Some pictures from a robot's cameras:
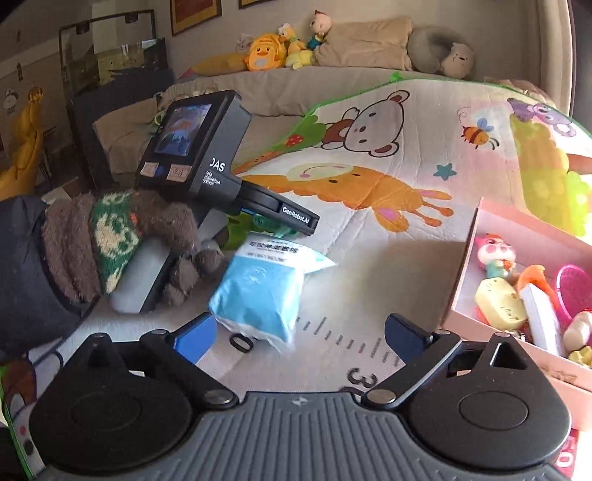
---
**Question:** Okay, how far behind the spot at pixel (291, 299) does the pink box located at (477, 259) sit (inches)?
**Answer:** Close to 2 in.

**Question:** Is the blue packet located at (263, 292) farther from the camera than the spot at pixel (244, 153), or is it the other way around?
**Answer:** The spot at pixel (244, 153) is more distant.

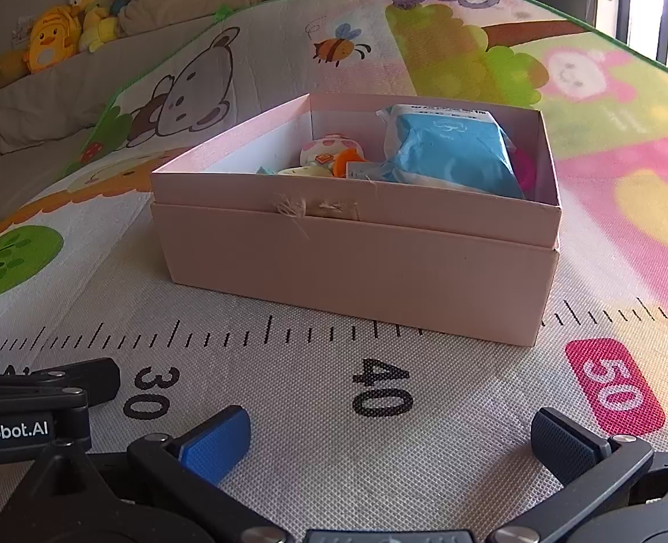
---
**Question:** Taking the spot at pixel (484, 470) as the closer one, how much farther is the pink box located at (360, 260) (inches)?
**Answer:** 2 in more distance.

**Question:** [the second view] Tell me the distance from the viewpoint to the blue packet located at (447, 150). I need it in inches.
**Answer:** Looks like 8 in.

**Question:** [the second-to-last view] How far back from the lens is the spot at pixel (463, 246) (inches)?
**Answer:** Looks like 12 in.

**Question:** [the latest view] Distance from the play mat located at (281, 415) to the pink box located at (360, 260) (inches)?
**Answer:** Somewhere around 3 in.

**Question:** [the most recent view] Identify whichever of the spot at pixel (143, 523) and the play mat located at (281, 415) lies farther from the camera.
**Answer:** It would be the play mat located at (281, 415).

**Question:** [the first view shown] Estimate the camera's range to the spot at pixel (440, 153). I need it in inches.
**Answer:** Around 19 in.

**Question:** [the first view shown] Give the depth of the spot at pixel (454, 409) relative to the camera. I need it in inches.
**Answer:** It's roughly 2 in from the lens.

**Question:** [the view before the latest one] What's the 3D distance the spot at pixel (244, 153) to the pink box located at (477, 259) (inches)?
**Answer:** About 33 in, straight-line.

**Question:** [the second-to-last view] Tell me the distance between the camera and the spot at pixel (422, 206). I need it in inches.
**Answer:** Roughly 16 in from the viewpoint.

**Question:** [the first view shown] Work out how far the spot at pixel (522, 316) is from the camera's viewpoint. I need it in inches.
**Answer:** The spot at pixel (522, 316) sits about 7 in away.

